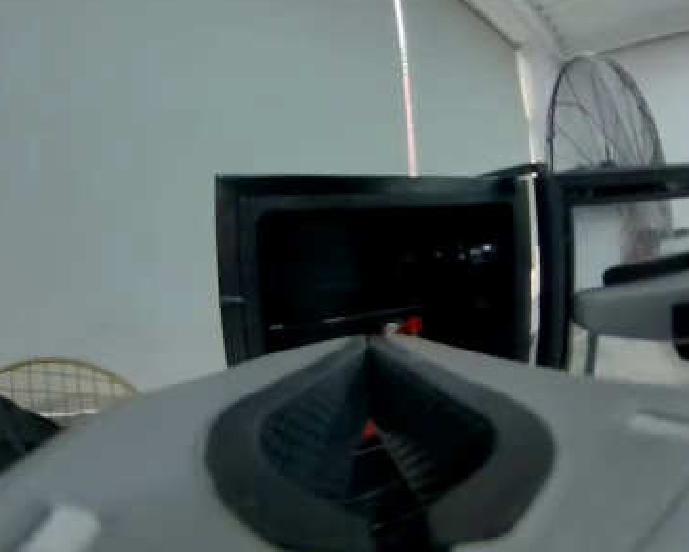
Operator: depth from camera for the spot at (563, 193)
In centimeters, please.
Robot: It's 28.9 cm away.
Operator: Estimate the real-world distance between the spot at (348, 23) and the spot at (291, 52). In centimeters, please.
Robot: Approximately 36.9 cm.
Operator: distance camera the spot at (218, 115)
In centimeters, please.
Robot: 73.0 cm, roughly.
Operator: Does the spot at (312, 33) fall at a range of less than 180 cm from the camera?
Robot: yep
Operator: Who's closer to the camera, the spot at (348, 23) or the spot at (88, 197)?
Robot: The spot at (88, 197) is in front.
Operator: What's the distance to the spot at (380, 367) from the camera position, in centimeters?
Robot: 11.2 cm, roughly.
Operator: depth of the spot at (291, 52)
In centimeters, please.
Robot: It's 80.8 cm away.
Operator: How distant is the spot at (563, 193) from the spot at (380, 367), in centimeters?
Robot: Just about 33.4 cm.
